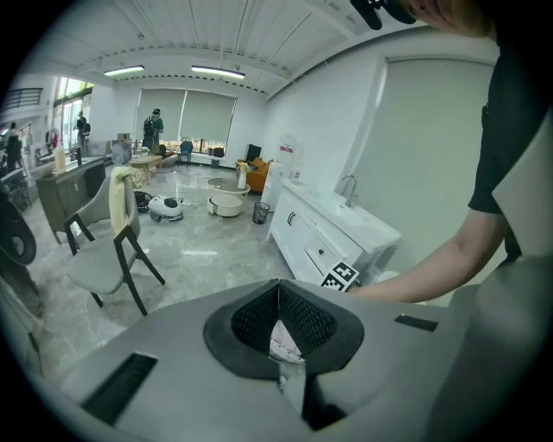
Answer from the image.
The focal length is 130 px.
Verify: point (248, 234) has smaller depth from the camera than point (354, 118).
No
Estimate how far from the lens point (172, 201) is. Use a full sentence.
Point (172, 201) appears at a camera distance of 4.7 feet.
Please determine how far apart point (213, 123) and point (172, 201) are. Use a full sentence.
The Euclidean distance from point (213, 123) to point (172, 201) measures 13.2 feet.
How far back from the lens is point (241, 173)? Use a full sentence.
The camera sees point (241, 173) at a depth of 5.5 feet.
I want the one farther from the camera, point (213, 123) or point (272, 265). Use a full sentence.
Comparing point (213, 123) with point (272, 265), the object at greater depth is point (213, 123).
